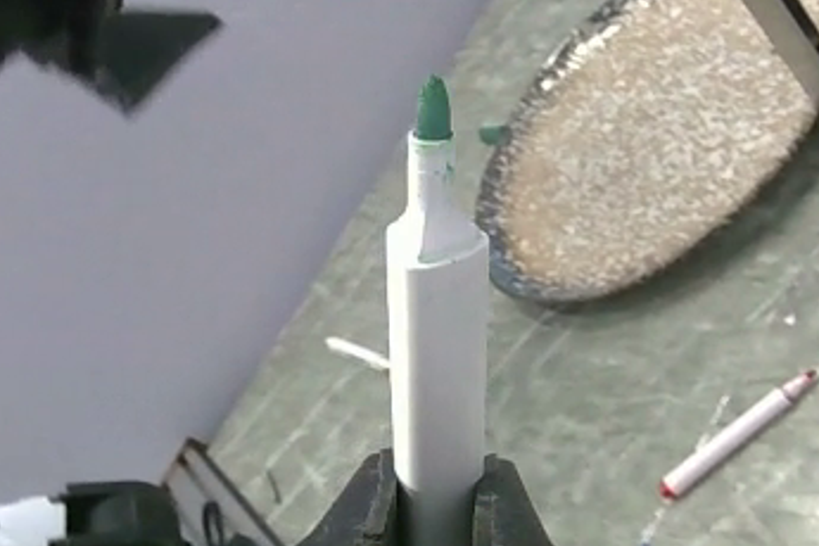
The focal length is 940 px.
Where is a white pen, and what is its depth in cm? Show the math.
Position in the image: (758, 416)
Endpoints: (663, 493), (815, 372)
Apparent size = sqrt((815 - 663)^2 + (493 - 372)^2) = 194 px
Actual size ≈ 8.6 cm
Depth = focal length * actual size / apparent size = 940 * 8.6 / 194 = 41.7 cm
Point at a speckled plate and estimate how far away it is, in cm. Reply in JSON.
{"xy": [663, 112], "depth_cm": 57.3}
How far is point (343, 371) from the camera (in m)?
0.728
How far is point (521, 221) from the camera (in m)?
0.628
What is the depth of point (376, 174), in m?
0.901
